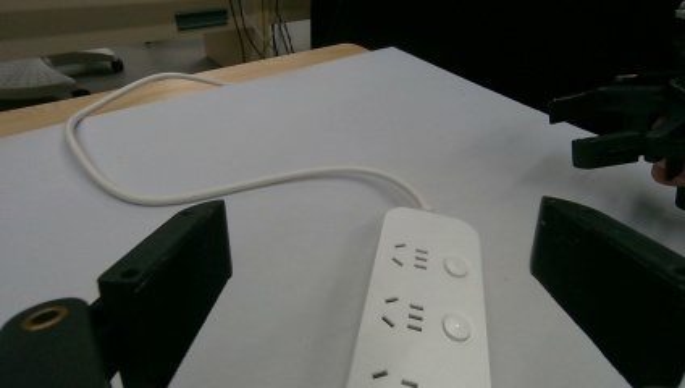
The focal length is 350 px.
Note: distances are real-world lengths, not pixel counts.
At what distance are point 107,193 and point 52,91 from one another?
57.67 inches

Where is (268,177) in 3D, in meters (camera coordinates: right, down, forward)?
(-0.064, -0.015, 0.306)

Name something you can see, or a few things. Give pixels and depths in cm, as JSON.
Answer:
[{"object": "strip", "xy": [424, 304], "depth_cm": 19.7}]

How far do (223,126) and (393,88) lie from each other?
24.0 centimetres

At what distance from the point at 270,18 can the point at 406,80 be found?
1141 mm

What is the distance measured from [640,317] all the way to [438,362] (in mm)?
122

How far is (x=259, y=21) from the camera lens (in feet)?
4.647

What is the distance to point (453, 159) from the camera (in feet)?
1.202

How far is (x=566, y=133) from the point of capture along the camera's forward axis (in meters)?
0.436

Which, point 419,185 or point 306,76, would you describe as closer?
point 419,185

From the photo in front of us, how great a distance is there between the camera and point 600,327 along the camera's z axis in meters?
0.076

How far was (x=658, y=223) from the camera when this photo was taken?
0.322 metres

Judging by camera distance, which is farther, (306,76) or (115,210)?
(306,76)

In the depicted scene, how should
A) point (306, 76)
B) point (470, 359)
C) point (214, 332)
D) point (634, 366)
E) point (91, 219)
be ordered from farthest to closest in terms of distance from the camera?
1. point (306, 76)
2. point (91, 219)
3. point (214, 332)
4. point (470, 359)
5. point (634, 366)

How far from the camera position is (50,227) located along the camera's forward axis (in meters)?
0.247

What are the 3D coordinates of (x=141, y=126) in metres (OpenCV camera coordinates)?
(-0.202, -0.068, 0.350)

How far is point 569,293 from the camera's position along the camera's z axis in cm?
8.5

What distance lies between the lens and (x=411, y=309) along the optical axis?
194 millimetres
